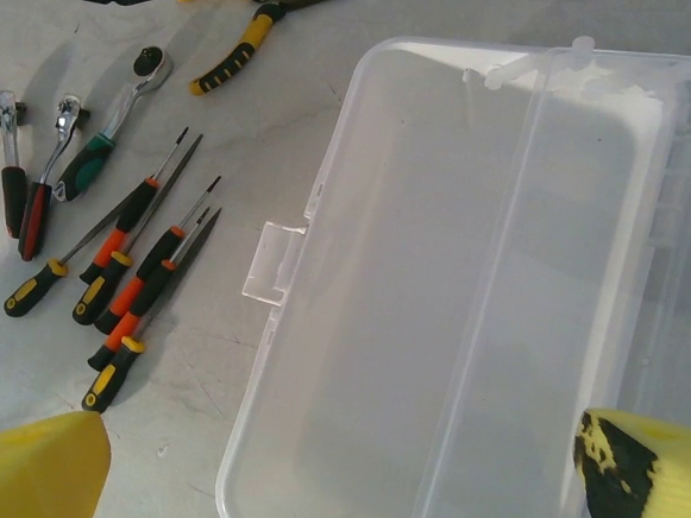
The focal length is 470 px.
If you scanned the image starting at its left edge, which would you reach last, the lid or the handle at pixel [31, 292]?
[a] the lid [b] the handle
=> a
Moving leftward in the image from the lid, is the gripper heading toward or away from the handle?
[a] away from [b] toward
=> b
